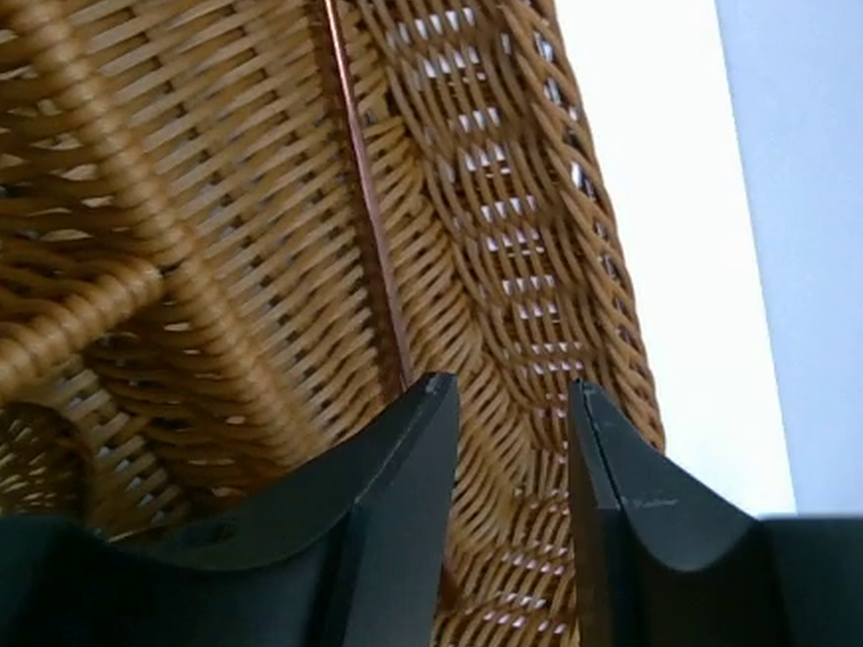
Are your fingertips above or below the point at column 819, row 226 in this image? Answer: In the image, the fingertips are below the point at column 819, row 226.
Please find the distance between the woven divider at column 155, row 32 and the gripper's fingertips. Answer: The gap from the gripper tips to the woven divider at column 155, row 32 is around 11.5 centimeters.
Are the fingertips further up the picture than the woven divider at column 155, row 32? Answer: No.
